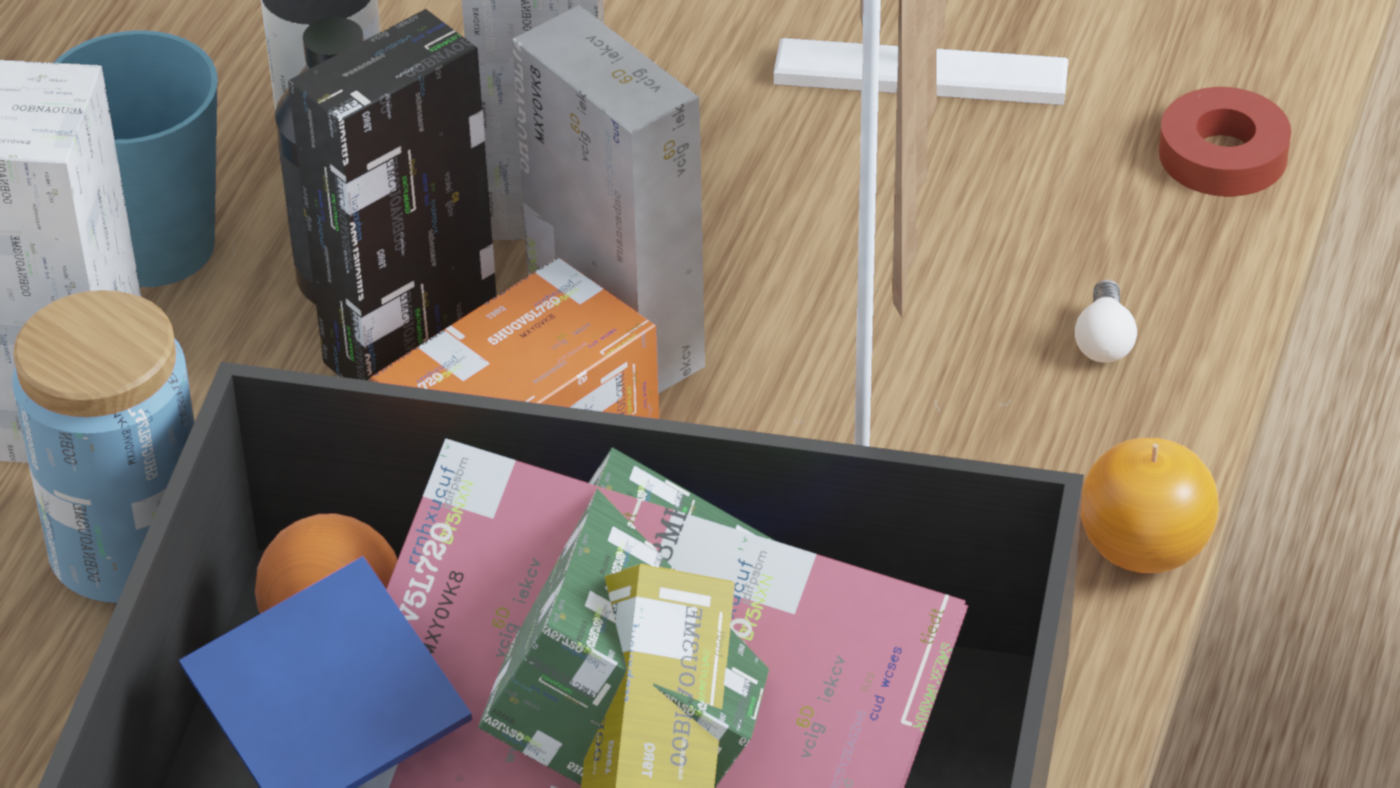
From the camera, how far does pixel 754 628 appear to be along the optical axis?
59.73 inches

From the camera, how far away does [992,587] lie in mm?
1626

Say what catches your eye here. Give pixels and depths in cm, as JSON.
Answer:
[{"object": "jar", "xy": [100, 429], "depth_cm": 160.3}]

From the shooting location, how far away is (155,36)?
1.827 m

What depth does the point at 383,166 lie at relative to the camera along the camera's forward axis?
5.553 feet

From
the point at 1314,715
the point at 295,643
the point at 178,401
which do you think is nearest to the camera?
the point at 295,643

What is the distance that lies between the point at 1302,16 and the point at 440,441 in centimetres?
63.2

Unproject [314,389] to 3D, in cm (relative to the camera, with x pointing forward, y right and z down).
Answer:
(162.4, -17.7, -0.2)

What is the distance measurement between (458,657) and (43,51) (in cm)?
60.9

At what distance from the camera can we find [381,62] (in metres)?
1.684

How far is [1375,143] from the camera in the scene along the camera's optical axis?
288.2cm

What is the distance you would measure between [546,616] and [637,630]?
0.039 meters

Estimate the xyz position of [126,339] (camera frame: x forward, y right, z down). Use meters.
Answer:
(1.618, -0.262, -0.025)

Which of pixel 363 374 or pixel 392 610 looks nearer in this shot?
pixel 392 610

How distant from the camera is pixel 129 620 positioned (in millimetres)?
1523

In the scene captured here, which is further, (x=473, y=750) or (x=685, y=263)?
(x=685, y=263)

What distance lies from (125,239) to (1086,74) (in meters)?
0.556

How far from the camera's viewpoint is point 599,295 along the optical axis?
1726 mm
